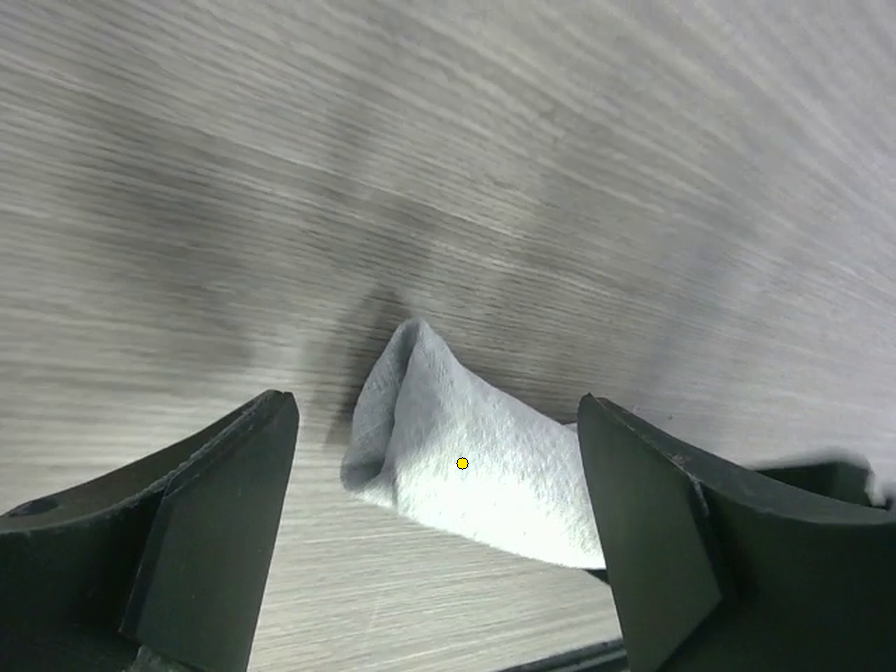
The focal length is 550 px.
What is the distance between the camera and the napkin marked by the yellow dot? 17.1 cm
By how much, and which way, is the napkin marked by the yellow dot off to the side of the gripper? right by 0.7 cm
